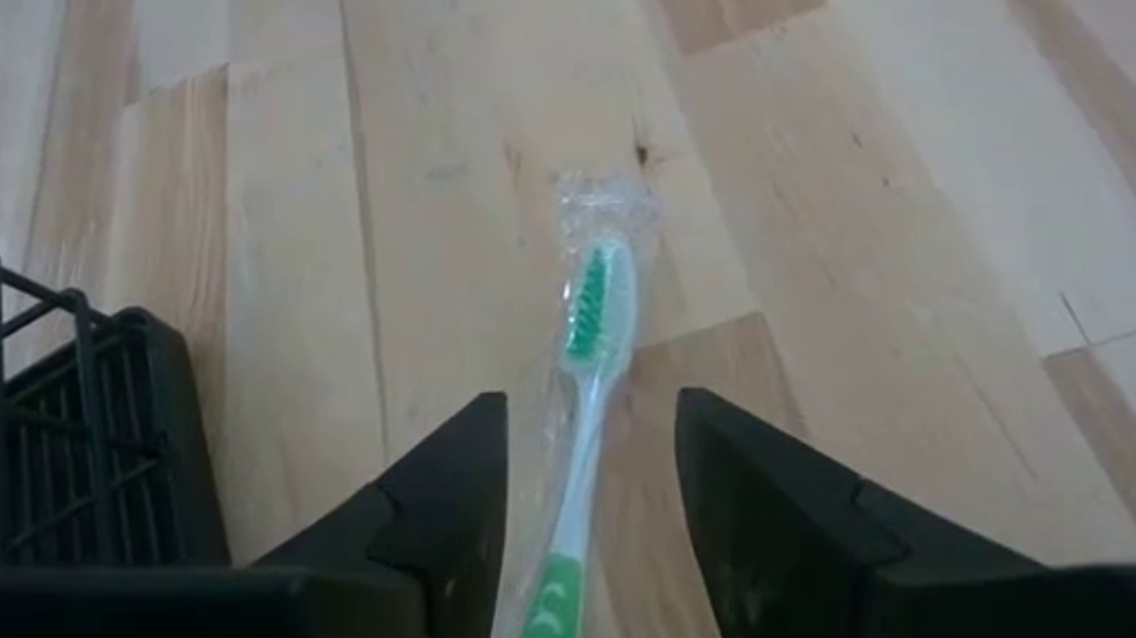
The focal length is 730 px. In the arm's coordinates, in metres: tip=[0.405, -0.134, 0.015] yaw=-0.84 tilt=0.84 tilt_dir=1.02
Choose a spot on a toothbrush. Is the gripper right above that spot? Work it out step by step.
Toothbrush: pixel (597, 353)
Where the gripper would land: (629, 452)
Gap right in the image ≈ -0.005 m
Gap up in the image ≈ 0.019 m
Image right, in the arm's axes = (cos(yaw), sin(yaw)) = (cos(-0.84), sin(-0.84)) = (0.667, -0.745)
Image up, in the arm's axes = (-sin(yaw), cos(yaw)) = (0.745, 0.667)
Move = gap right × image right + gap up × image up = -0.005 × (0.667, -0.745) + 0.019 × (0.745, 0.667) = (0.011, 0.016) m
Goal = tip + move = (0.405, -0.134) + (0.011, 0.016) = (0.416, -0.118) m
Length of the move = √(0.011² + 0.016²) = 0.019 m
Lined up (within 0.02 m)? 0.019 < 0.02, so yes
